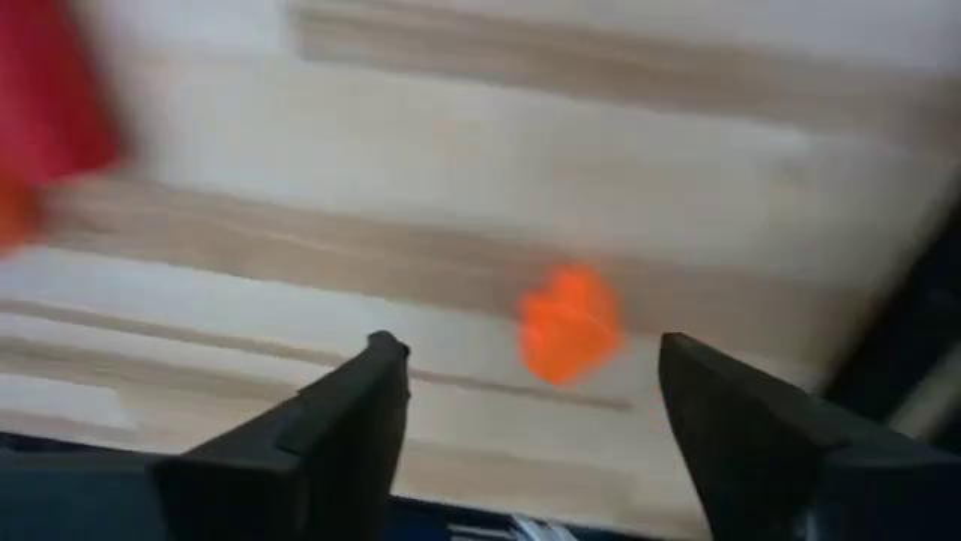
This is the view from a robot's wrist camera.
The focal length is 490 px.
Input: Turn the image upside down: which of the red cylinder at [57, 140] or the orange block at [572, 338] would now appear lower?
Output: the red cylinder
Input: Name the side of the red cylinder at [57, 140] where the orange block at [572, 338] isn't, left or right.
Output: left
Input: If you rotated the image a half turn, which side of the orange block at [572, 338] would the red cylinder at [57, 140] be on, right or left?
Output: right
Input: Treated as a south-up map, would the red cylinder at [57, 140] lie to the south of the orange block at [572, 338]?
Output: yes
